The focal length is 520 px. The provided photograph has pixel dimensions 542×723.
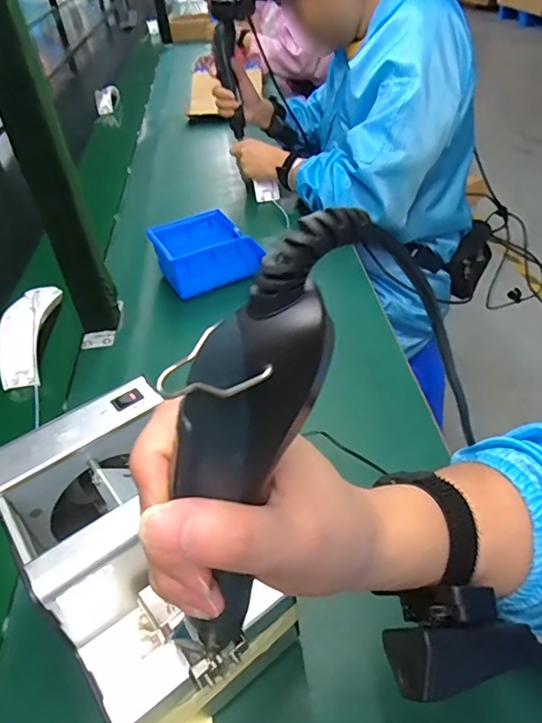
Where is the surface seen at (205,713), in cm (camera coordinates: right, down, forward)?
(-4.4, 23.5, 34.9)

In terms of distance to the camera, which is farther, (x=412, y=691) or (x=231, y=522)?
(x=412, y=691)

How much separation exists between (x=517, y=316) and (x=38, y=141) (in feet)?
4.882

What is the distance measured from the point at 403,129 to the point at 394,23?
0.491 ft

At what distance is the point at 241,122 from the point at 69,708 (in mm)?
958

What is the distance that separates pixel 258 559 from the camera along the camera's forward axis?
174 mm

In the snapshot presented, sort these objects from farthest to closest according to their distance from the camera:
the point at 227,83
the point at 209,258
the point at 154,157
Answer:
the point at 154,157, the point at 227,83, the point at 209,258

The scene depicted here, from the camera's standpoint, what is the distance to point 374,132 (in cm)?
75.9

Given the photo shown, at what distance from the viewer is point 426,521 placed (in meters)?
0.254

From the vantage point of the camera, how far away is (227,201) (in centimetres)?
105.8

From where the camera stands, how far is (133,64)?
90.32 inches

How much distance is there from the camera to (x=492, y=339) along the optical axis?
1670mm

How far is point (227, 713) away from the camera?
0.350m

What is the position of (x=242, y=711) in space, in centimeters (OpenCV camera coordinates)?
(-1.9, 23.5, 35.0)

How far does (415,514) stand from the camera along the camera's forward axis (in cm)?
25.4

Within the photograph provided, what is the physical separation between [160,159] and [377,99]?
0.568 meters

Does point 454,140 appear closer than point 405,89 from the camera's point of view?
No

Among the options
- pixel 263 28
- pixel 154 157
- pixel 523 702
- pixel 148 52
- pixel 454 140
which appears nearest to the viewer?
pixel 523 702

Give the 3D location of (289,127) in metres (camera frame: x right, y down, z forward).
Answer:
(0.039, -0.477, 1.065)

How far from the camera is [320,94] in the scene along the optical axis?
1126 mm

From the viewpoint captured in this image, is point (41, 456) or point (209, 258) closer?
point (41, 456)

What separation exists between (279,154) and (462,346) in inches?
41.16

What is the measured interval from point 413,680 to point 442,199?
82.3 cm
